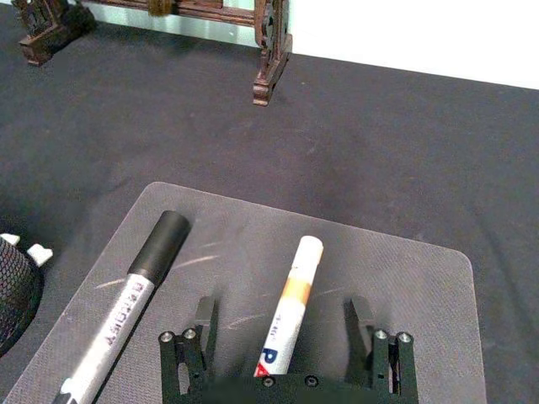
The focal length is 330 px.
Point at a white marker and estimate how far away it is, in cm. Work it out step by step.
Pixel: (278, 351)
Endpoints: (277, 304), (303, 313)
Size in pixels = √((303 − 277)² + (313 − 304)²) = 28 px
Physical size ≈ 1.4 cm
Distance from the camera = focal length × physical size ÷ size in pixels = 330 × 1.4 ÷ 28 = 16.5 cm
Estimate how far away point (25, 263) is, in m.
0.193
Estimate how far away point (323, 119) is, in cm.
29.2
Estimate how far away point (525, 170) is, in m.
0.252
